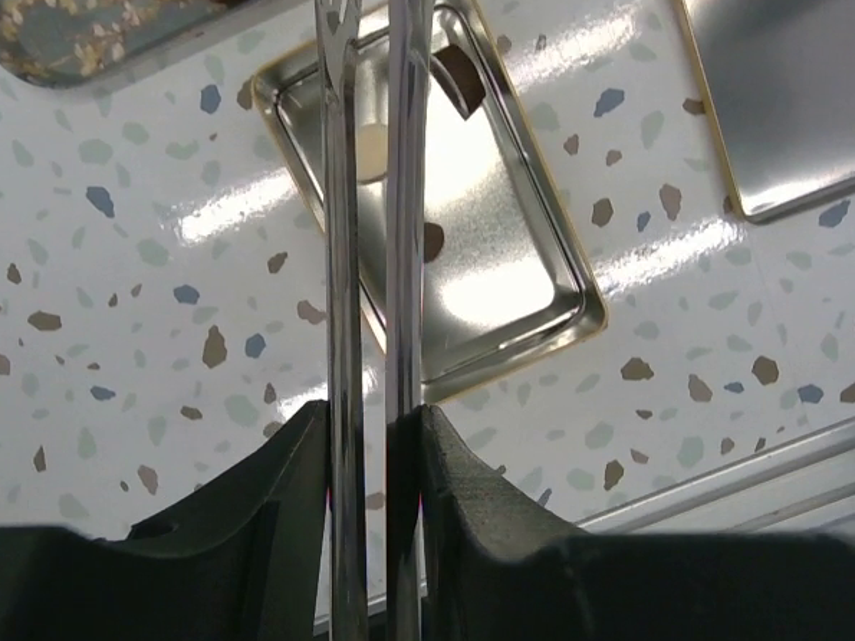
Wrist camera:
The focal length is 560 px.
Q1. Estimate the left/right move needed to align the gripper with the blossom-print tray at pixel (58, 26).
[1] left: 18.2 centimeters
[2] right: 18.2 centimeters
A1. 1

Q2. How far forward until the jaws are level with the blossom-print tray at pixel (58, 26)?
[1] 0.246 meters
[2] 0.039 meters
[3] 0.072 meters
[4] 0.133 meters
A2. 1

